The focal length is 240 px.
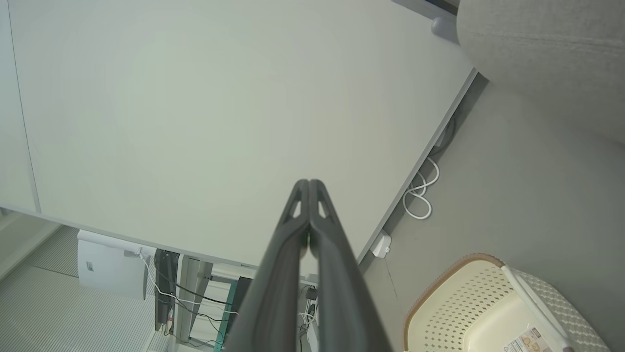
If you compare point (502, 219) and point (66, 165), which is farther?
point (66, 165)

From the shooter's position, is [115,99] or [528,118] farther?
[115,99]

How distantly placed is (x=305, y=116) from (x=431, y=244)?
0.530 metres

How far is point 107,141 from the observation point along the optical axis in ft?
2.242

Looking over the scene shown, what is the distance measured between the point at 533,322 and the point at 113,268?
139.8 cm

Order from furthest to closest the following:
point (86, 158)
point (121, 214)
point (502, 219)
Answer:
point (121, 214) > point (86, 158) > point (502, 219)

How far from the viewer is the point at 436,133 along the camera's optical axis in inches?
27.90

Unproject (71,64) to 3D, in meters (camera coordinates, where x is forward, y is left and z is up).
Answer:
(0.575, 0.610, 0.279)

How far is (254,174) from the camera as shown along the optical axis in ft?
2.477

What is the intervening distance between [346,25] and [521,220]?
0.582 metres

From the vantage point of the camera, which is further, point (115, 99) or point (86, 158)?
point (86, 158)

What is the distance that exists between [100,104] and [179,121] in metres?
0.212

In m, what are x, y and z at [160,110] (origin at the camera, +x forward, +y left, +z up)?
(0.648, 0.414, 0.173)

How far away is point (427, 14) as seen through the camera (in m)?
0.562

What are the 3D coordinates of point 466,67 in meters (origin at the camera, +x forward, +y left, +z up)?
(0.620, -0.412, 0.282)

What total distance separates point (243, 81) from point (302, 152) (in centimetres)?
25.3

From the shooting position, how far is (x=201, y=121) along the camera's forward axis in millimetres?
667

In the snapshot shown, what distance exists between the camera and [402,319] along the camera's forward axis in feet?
2.403

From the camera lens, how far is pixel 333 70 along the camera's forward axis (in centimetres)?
61.6

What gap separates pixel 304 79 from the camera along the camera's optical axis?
24.60 inches

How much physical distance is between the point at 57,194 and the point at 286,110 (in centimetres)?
82.9

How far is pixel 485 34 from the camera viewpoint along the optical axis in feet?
0.897

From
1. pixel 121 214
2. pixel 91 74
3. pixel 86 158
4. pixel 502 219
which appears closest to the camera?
pixel 502 219
